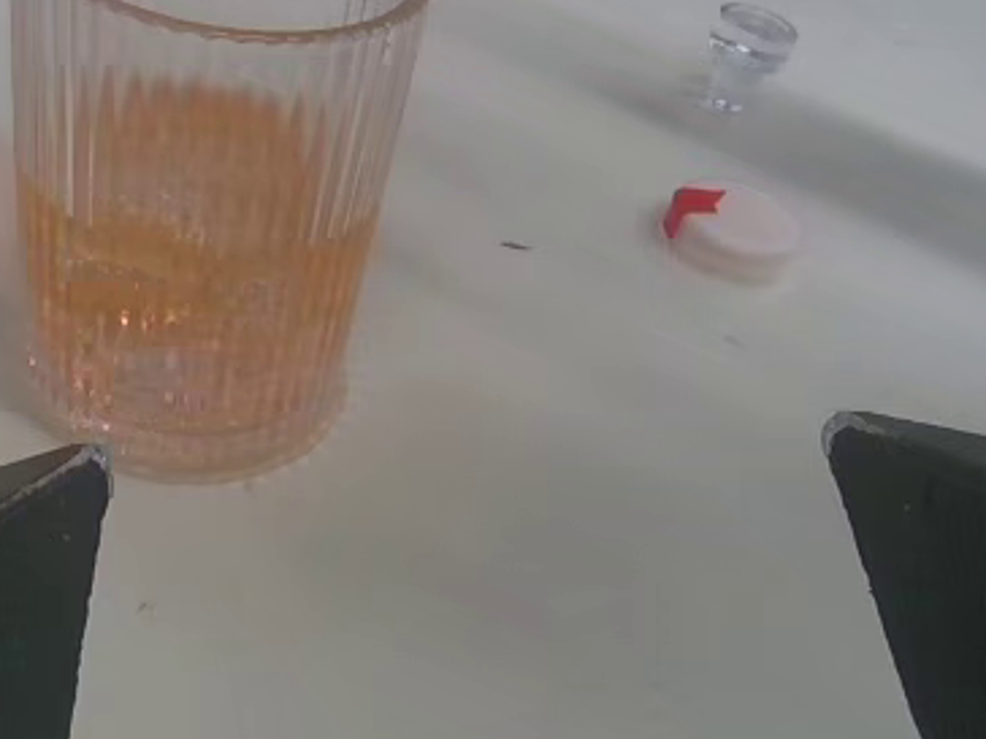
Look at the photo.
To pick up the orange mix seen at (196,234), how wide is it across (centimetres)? About 6.2 centimetres.
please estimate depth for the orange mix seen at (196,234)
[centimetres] About 17.7 centimetres.
